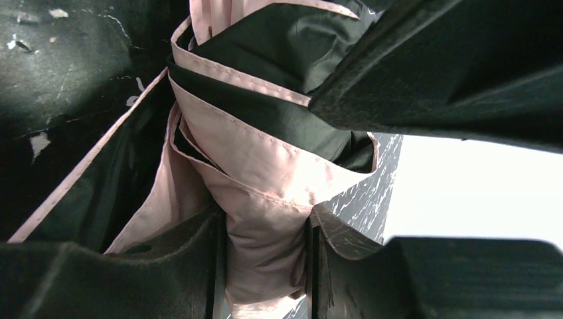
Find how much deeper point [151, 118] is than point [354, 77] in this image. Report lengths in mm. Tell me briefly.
by 34 millimeters

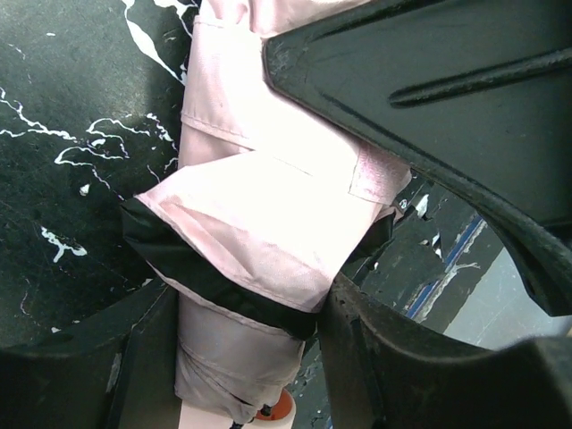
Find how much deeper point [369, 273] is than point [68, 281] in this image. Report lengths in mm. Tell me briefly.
by 102 millimeters

